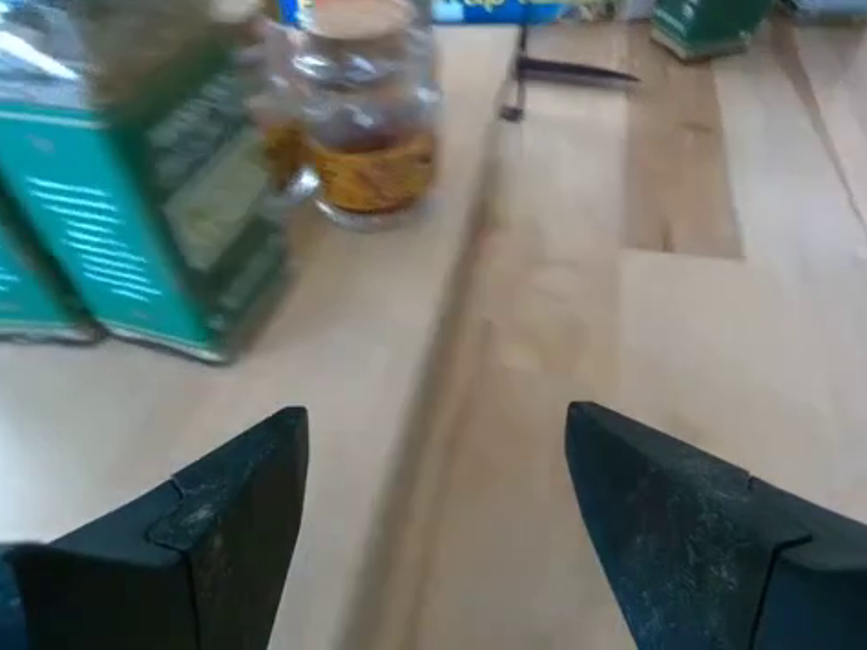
Query: Would a move to the left bring the gripper in line with the green-lidded jar at <88, 75>? Reply YES or NO.
Result: YES
Query: The green-lidded jar at <88, 75> is how far from the camera? Use inches.
Result: 4.1 inches
Query: In the tool frame, where vertically is the green-lidded jar at <88, 75> compared with the gripper's line of pointing? Use inches.
Result: 2.4 inches up
